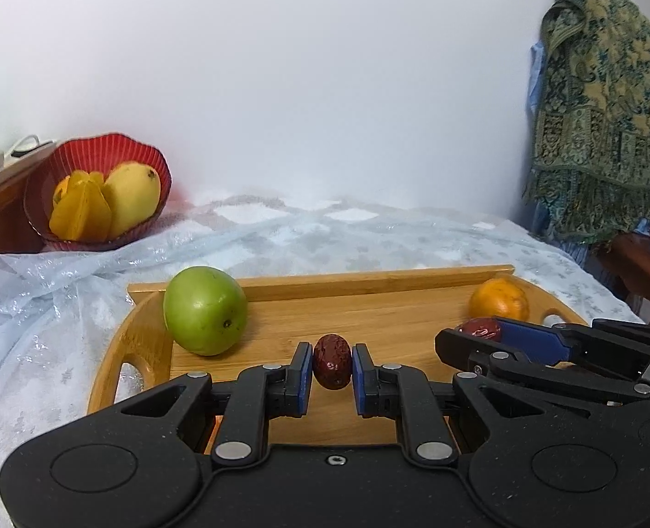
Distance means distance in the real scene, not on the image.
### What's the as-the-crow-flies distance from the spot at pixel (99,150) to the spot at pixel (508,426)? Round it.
57 centimeters

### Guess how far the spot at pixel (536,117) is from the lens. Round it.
57 centimeters

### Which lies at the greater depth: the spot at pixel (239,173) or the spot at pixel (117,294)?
the spot at pixel (239,173)

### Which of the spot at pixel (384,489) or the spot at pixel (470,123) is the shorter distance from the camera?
the spot at pixel (384,489)

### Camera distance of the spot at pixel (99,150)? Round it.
42 centimeters

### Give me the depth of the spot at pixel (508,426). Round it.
6 centimeters

